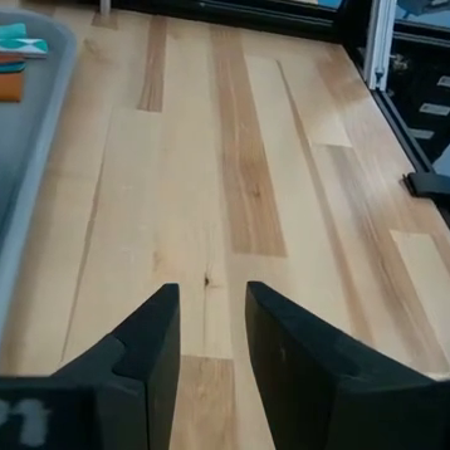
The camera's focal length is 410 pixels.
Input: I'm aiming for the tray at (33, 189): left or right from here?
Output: left
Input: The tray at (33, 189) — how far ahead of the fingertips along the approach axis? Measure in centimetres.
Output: 15.0 cm
